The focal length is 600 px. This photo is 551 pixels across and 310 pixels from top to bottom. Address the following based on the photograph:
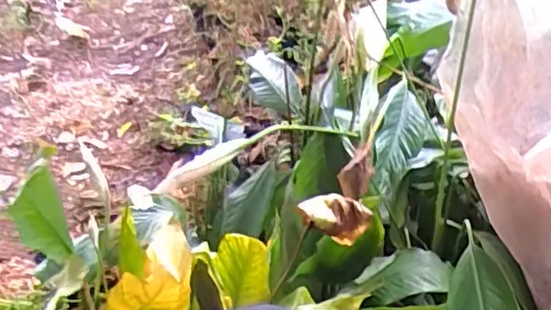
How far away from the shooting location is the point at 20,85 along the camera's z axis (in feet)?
5.904

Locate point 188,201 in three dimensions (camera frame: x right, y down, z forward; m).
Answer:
(-0.130, 0.073, 0.938)

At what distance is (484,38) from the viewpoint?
0.580 m

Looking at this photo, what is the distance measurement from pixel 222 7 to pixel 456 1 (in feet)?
3.635

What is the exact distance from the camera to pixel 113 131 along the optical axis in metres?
1.509

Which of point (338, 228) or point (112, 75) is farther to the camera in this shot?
point (112, 75)

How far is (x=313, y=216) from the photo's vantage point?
0.495m

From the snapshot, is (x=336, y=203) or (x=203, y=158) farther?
(x=203, y=158)

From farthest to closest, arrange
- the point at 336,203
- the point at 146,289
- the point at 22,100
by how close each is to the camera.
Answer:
the point at 22,100 → the point at 146,289 → the point at 336,203

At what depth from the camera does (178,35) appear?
6.150 feet

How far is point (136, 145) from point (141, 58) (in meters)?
0.526

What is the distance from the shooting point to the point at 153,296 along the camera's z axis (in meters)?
0.609

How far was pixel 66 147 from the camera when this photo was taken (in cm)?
148.8

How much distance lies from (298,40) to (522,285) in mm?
881

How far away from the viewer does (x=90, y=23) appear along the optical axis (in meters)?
2.094

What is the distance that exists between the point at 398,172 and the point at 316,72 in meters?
0.155

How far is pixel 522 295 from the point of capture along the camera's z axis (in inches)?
23.77

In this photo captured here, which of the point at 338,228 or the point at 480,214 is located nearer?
the point at 338,228

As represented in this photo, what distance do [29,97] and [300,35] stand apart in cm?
79.2

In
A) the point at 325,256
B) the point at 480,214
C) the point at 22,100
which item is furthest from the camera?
the point at 22,100

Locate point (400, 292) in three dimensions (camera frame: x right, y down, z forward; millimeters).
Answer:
(129, 142, 594)

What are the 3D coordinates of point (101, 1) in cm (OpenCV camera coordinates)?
(-62.8, -56.0, 238.4)

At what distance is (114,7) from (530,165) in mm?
2042
